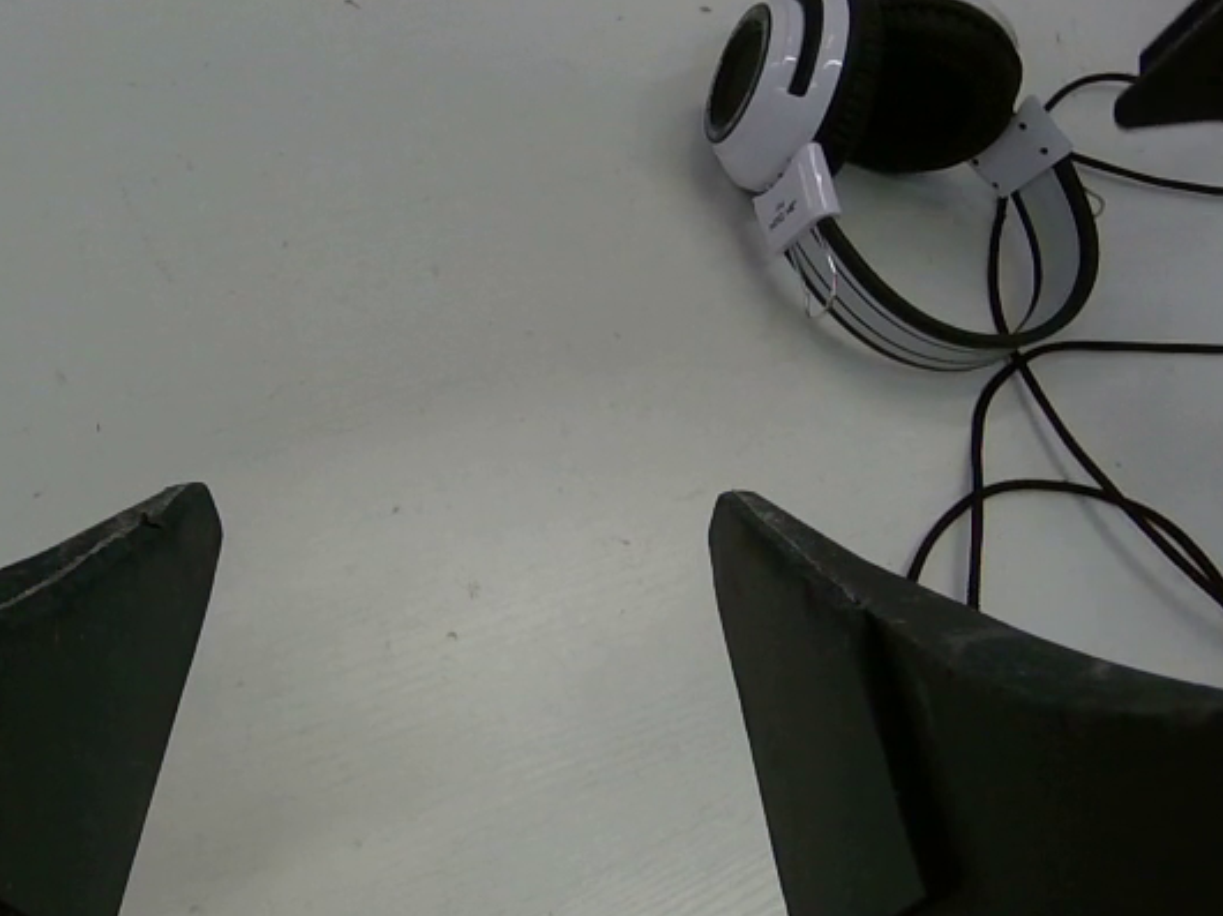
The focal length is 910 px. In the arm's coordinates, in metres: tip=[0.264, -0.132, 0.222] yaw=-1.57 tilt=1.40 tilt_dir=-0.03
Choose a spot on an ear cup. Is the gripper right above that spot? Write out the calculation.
Ear cup: pixel (954, 65)
Going straight down, the gripper lands at: (391, 733)
Offset right in the picture ≈ 0.236 m
Offset up in the picture ≈ 0.284 m
Picture right, in the arm's axes = (cos(yaw), sin(yaw)) = (cos(-1.57), sin(-1.57)) = (0.001, -1.000)
Picture up, in the arm's axes = (-sin(yaw), cos(yaw)) = (1.000, 0.001)
Move = offset right × picture right + offset up × picture up = 0.236 × (0.001, -1.000) + 0.284 × (1.000, 0.001) = (0.284, -0.236) m
Target = tip + move = (0.264, -0.132) + (0.284, -0.236) = (0.548, -0.368) m
Length of the move = √(0.284² + (-0.236)²) = 0.369 m
Lined up (within 0.02 m)? 0.369 ≥ 0.02, so no
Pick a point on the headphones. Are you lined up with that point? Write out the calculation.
Headphones: pixel (841, 74)
Going straight down, the gripper lands at: (391, 733)
Offset right in the picture ≈ 0.173 m
Offset up in the picture ≈ 0.260 m
Picture right, in the arm's axes = (cos(yaw), sin(yaw)) = (cos(-1.57), sin(-1.57)) = (0.001, -1.000)
Picture up, in the arm's axes = (-sin(yaw), cos(yaw)) = (1.000, 0.001)
Move = offset right × picture right + offset up × picture up = 0.173 × (0.001, -1.000) + 0.260 × (1.000, 0.001) = (0.260, -0.173) m
Target = tip + move = (0.264, -0.132) + (0.260, -0.173) = (0.524, -0.305) m
Length of the move = √(0.260² + (-0.173)²) = 0.312 m
Lined up (within 0.02 m)? 0.312 ≥ 0.02, so no
